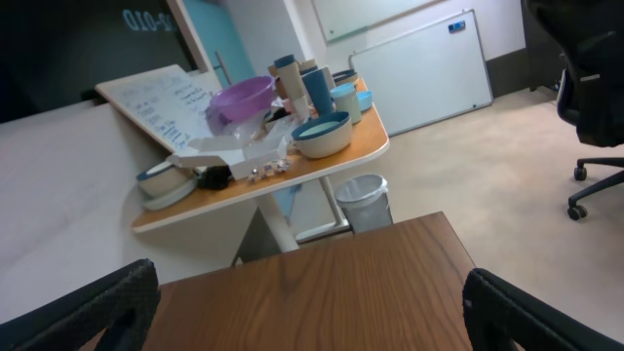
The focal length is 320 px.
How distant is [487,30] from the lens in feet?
8.636

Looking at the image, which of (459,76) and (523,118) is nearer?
(523,118)

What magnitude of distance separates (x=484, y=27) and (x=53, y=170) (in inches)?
120.30

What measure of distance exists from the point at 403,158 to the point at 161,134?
179.5cm

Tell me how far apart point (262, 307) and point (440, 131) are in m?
2.509

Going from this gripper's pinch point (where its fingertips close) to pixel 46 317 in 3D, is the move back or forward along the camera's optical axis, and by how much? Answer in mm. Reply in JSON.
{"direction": "back", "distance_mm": 35}

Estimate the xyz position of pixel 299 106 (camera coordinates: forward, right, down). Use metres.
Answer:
(1.197, -0.035, -0.255)

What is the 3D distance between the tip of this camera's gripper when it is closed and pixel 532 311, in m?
0.056

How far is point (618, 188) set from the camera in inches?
52.75

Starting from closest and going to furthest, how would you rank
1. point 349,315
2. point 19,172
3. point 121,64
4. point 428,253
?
point 349,315 < point 428,253 < point 19,172 < point 121,64

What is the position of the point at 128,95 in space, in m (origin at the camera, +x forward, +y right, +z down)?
(1.014, -0.584, -0.256)

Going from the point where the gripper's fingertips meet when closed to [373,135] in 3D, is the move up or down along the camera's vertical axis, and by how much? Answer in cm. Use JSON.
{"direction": "up", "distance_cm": 14.3}

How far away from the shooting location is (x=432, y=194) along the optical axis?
182.0 centimetres

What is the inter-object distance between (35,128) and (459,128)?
2.563 meters

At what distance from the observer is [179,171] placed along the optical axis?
999 millimetres

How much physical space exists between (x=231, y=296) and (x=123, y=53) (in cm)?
105.4

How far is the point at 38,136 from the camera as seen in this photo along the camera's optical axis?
757mm

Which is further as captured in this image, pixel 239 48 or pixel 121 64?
pixel 239 48

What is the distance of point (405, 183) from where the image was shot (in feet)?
6.706

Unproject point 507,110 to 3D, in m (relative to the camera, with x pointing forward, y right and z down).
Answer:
(2.476, 1.564, -0.501)

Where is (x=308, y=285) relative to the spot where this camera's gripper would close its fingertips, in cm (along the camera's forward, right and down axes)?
(35.2, -0.1, 12.2)

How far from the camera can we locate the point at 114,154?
0.956 metres

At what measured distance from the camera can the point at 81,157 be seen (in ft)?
2.776

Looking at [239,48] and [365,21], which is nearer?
[239,48]

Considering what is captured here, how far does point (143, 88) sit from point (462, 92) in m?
2.621

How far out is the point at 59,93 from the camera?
84.3 centimetres

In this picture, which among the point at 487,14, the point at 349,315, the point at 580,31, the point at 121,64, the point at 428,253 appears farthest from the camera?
the point at 487,14
